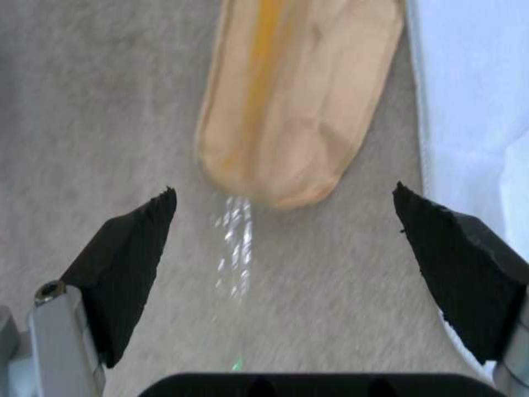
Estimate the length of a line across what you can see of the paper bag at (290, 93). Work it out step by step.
Real size ≈ 12.1 cm
Opposite edges: (208, 77), (374, 111)
Apparent size = √((374 − 208)² + (111 − 77)²) = 169 px
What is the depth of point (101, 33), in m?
0.272
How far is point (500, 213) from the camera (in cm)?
18.9
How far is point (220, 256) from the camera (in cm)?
25.8
